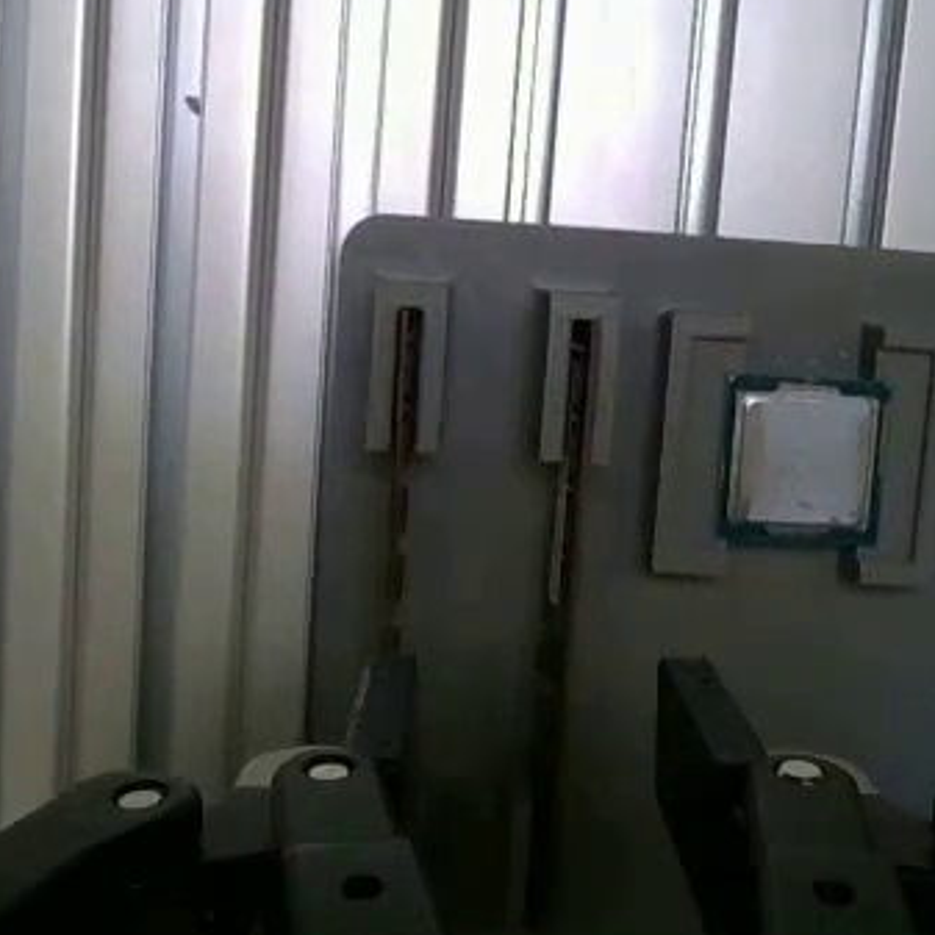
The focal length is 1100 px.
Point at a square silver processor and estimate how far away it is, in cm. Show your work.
Location: (800, 439)
Edges: (795, 530), (809, 386)
Apparent size = √((809 - 795)² + (530 - 386)²) = 145 px
Actual size ≈ 3.2 cm
Depth = focal length × actual size / apparent size = 1100 × 3.2 / 145 = 24.3 cm
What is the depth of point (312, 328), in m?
0.252
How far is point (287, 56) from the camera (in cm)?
24.5
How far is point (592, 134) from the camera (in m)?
0.249
